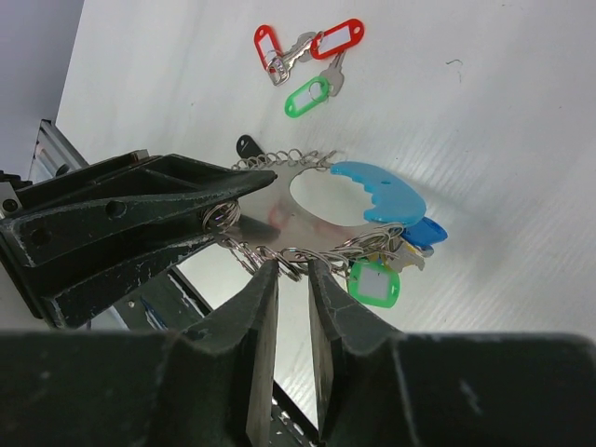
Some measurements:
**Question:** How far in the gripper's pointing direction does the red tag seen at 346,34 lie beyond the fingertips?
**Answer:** 223 millimetres

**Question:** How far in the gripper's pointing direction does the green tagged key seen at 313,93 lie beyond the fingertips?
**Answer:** 204 millimetres

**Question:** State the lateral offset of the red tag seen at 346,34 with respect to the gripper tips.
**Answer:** 43 millimetres right

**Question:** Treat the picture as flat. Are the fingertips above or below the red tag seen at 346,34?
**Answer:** below

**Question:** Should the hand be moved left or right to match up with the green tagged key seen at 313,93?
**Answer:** right

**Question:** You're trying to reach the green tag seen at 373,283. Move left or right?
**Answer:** right

